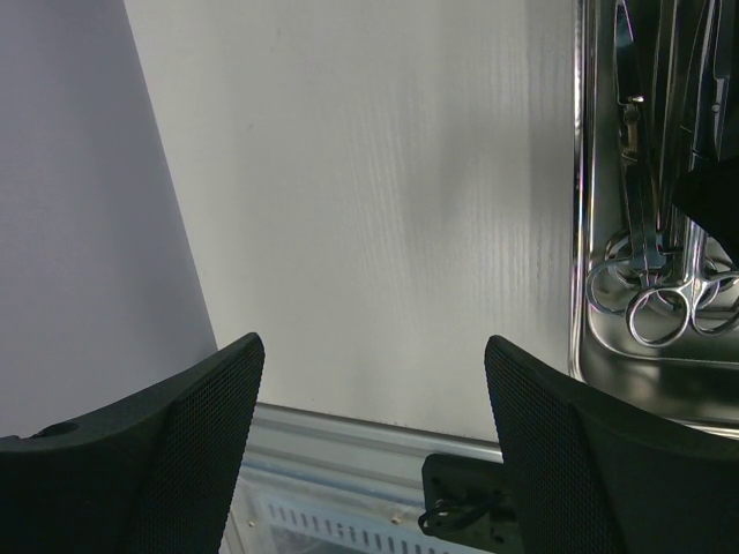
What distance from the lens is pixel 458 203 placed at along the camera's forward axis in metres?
0.23

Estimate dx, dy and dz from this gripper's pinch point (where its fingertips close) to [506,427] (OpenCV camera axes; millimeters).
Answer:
(36, 20, -27)

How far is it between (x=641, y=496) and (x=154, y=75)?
31.4cm

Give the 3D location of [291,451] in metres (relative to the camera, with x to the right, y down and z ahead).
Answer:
(-0.068, 0.136, 0.356)

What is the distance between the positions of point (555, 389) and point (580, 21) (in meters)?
0.16

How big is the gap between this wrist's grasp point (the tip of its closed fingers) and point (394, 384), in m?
0.15

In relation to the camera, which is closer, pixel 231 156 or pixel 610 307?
pixel 610 307

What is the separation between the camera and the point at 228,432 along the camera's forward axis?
0.11 metres

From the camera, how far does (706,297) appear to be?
0.20 meters

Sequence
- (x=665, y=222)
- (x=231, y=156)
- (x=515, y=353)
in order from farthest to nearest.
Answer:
1. (x=231, y=156)
2. (x=665, y=222)
3. (x=515, y=353)

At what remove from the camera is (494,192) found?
222mm

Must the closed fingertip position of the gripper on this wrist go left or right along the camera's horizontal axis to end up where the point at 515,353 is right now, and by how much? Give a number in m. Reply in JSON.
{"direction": "right", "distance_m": 0.039}

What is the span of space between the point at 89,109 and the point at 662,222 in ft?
1.11

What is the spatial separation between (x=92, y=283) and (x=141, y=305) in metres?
0.04

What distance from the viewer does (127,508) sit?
0.07 m

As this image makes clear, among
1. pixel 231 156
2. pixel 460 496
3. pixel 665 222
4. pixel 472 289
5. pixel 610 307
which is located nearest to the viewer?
pixel 665 222

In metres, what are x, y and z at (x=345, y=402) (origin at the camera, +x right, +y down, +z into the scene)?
(-0.022, 0.085, 0.316)

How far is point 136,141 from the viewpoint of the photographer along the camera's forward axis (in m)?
0.30

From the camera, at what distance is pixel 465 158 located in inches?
8.71

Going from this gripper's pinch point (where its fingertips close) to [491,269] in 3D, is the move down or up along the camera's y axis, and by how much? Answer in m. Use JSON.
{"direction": "up", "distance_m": 0.026}

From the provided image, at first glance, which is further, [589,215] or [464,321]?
[464,321]

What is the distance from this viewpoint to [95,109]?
29.3 cm

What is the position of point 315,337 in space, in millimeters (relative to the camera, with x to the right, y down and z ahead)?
(-41, 38, 303)

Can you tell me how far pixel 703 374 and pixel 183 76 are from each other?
0.32 meters

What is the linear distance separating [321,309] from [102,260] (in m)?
0.16

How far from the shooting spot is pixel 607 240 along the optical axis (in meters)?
0.21

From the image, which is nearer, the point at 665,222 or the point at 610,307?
the point at 665,222
